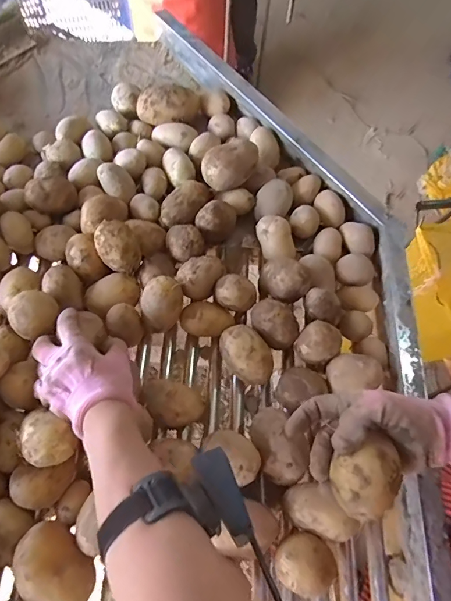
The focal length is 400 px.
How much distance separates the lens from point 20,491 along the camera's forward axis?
1.280ft

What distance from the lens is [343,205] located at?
0.567 m

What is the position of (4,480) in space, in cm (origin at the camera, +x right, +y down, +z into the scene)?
(-23.5, 19.1, 41.6)

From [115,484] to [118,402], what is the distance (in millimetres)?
90

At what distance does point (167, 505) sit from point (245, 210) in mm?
410

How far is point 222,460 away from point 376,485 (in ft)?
0.410

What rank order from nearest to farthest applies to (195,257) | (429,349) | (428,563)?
(428,563)
(195,257)
(429,349)

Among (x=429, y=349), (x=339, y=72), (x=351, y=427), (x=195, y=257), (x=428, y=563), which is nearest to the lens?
(x=351, y=427)

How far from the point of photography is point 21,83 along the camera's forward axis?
69.5 cm

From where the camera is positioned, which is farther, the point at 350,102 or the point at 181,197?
the point at 350,102

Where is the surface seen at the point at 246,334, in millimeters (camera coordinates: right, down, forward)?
(24, 40, 467)

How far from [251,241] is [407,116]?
1.676 meters

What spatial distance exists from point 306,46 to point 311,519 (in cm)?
224.1

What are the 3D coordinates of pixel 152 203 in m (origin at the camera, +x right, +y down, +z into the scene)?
(-0.102, -0.135, 0.561)

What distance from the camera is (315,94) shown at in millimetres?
1670

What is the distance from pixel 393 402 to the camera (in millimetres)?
332

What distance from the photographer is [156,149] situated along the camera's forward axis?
1.998 feet

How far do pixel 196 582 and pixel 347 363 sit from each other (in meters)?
0.291

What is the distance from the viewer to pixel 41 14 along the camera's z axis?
1620 mm

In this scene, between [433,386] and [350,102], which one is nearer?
[433,386]

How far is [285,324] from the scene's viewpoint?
0.473m

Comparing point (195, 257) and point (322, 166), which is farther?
point (322, 166)

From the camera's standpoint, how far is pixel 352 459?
1.099 ft
